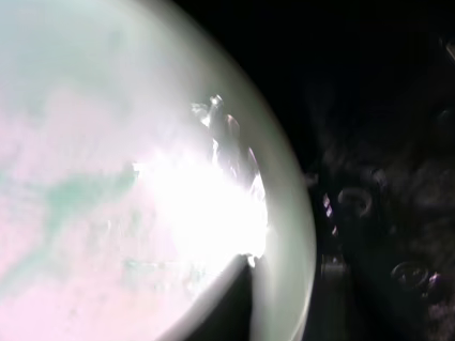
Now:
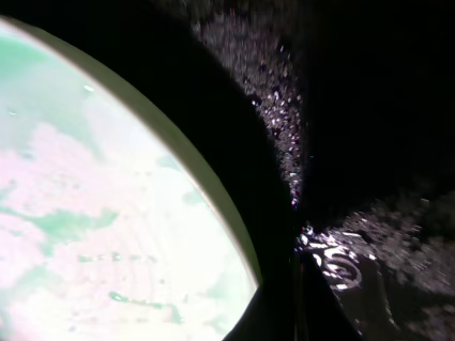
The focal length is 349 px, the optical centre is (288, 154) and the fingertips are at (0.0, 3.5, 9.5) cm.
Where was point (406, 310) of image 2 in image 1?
[408, 229]
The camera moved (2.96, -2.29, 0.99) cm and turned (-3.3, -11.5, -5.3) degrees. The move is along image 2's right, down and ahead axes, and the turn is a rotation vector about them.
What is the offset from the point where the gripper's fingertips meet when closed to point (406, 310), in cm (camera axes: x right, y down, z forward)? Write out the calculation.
Same point in image 1: (408, 229)
Lens distortion: small
With the camera's turn undone = (408, 229) rotated by (3.3, 11.5, 5.3) degrees = (484, 229)
Shift in y = 229 - 310 = -81 px
Pixels from centre = 229 - 154 = 75 px
Depth = (focal length * move down - pixels from centre * move ahead) / shift = (349 * (-2.29) - 75 * 0.99) / (-81) = (-799.21 - 74.25) / (-81) = -873.46 / (-81) = 10.8 cm
Right of the camera = (x - centre x) * depth / focal length = (406 - 288) * 10.8 / 349 = 3.7 cm
Down from the camera = (y - centre y) * depth / focal length = (310 - 154) * 10.8 / 349 = 4.8 cm
Offset = (right, down, depth) - fingertips = (3.7, 4.8, 10.8) - (0.0, 3.5, 9.5) = (3.7, 1.3, 1.3) cm
Is that point where the fingertips would close? no
